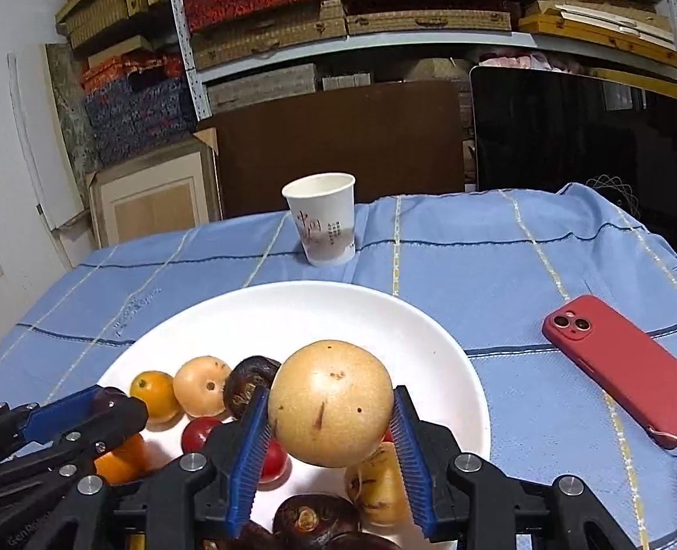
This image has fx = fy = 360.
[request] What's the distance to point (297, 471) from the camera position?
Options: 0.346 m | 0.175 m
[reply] 0.175 m
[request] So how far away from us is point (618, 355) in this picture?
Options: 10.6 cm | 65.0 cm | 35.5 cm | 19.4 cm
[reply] 19.4 cm
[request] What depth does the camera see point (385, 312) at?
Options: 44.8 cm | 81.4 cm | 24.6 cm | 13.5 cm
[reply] 24.6 cm
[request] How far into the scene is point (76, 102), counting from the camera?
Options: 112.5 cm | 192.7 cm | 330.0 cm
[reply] 112.5 cm
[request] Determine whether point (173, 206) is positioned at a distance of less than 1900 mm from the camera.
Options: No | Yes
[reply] Yes
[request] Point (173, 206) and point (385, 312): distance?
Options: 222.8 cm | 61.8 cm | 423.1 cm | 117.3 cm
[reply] 117.3 cm
